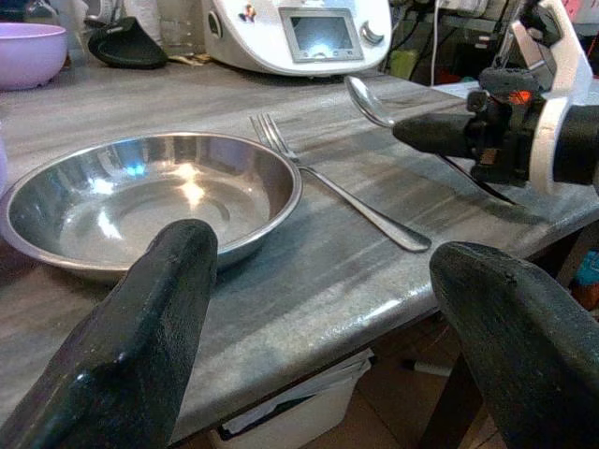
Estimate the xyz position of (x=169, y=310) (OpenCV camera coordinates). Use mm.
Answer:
(-24, 16, 68)

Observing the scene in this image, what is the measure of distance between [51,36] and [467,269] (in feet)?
1.832

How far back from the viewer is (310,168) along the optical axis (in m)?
0.312

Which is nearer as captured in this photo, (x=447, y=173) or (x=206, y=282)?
(x=206, y=282)

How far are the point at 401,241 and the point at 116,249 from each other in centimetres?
16.8

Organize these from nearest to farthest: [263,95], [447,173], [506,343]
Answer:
[506,343] < [447,173] < [263,95]

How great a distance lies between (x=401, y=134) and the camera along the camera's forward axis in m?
0.302

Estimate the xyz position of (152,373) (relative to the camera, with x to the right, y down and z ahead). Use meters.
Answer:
(-0.025, 0.025, 0.062)

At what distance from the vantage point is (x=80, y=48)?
58.2 cm

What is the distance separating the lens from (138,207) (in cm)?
24.5

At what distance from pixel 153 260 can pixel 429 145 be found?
0.834ft

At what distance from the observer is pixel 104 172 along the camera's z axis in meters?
0.246

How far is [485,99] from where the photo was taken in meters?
0.238

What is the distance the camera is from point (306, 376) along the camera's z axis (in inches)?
6.75

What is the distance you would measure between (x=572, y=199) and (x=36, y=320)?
0.353 metres

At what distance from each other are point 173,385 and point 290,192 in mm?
173

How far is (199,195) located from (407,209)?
0.145m

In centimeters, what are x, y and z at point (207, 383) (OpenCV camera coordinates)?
(-3.9, 6.6, 15.6)

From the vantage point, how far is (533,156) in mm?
225

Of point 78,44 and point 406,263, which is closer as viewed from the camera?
point 406,263

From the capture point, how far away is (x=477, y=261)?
0.281 feet

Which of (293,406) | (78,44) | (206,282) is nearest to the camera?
(206,282)

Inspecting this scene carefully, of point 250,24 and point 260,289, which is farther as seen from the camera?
point 250,24
